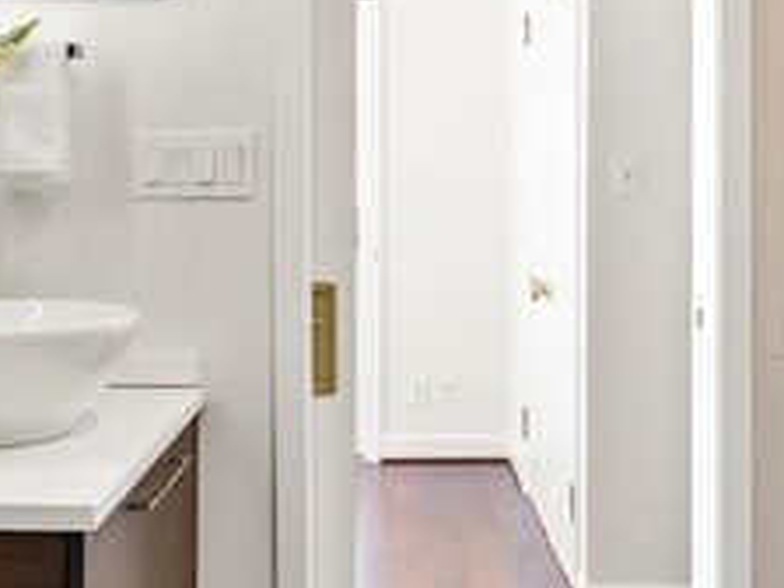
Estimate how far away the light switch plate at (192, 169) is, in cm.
221.7
